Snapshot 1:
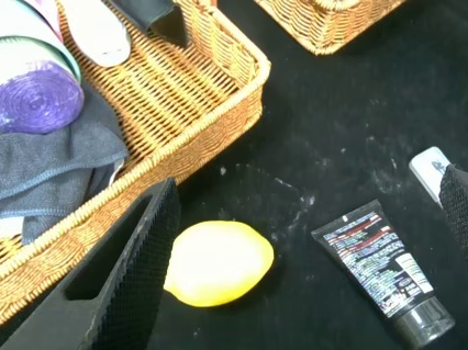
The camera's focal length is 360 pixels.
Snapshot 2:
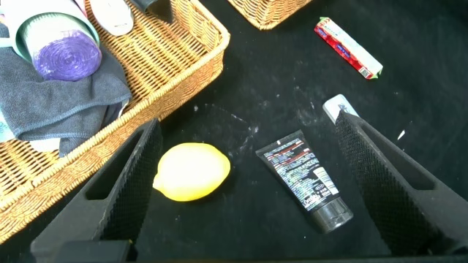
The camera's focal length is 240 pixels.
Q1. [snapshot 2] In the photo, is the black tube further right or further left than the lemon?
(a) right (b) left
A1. a

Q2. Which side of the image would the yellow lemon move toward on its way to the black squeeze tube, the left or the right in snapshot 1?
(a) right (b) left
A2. a

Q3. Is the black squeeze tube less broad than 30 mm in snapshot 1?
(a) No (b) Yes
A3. a

